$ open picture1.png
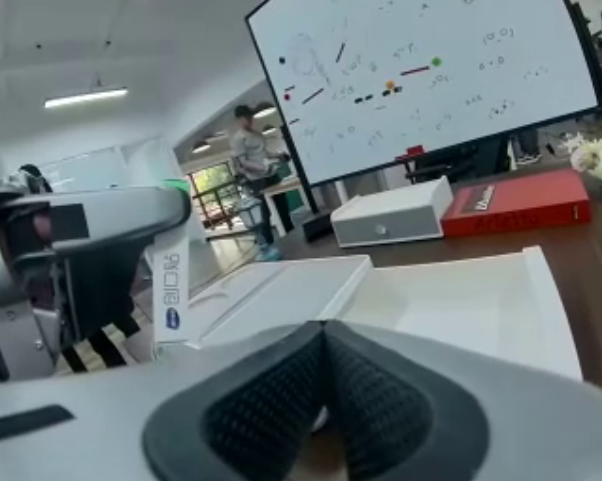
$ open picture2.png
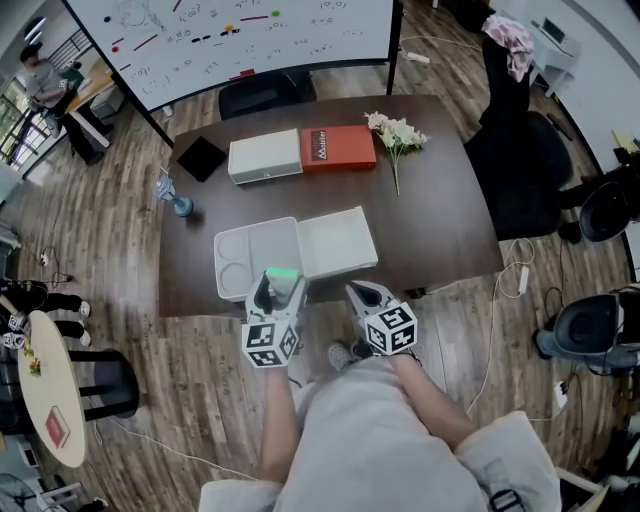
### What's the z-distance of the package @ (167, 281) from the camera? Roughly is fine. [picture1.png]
17 centimetres

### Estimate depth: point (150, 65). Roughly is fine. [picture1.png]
419 centimetres

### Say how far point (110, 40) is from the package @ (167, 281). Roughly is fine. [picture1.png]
500 centimetres

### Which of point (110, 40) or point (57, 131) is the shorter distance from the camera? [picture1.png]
point (110, 40)

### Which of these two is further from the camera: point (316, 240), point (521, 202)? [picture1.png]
point (316, 240)

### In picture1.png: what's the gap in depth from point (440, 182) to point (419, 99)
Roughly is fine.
31 centimetres

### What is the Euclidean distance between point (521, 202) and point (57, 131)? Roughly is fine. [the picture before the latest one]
607 centimetres

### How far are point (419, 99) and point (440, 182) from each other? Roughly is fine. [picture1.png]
50 centimetres

